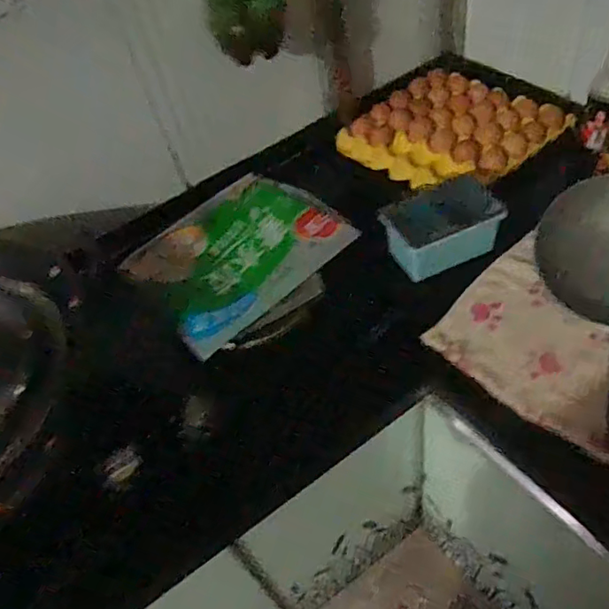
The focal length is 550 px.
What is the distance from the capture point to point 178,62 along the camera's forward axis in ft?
2.957

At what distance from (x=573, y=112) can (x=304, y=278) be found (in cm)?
56.4

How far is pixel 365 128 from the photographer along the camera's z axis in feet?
3.298

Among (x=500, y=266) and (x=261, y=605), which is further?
(x=261, y=605)

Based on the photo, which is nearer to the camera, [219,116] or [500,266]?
[500,266]

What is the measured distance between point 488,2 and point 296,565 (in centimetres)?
106.3

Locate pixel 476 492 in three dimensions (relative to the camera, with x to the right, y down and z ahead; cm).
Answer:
(31.3, 34.2, 100.9)

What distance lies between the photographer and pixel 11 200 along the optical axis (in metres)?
0.797

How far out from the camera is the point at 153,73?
0.869 meters

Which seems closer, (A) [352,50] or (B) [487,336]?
(B) [487,336]

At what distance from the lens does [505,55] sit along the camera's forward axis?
1.013 meters

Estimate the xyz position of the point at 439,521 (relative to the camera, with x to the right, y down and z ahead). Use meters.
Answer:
(0.253, 0.408, 1.041)

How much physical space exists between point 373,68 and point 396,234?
45.3 cm

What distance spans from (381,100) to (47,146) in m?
0.601

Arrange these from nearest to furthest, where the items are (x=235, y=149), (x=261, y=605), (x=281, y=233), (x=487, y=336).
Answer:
1. (x=487, y=336)
2. (x=281, y=233)
3. (x=235, y=149)
4. (x=261, y=605)

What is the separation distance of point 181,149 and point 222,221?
23.6cm

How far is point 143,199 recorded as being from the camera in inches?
37.37

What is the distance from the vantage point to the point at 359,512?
1.032 meters

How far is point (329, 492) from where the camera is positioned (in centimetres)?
101.9

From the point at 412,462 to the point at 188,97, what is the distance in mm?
766

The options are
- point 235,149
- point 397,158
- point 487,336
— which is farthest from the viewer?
point 235,149

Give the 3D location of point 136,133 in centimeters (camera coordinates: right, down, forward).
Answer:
(-27.1, -27.7, 89.7)

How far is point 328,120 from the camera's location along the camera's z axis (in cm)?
104.6
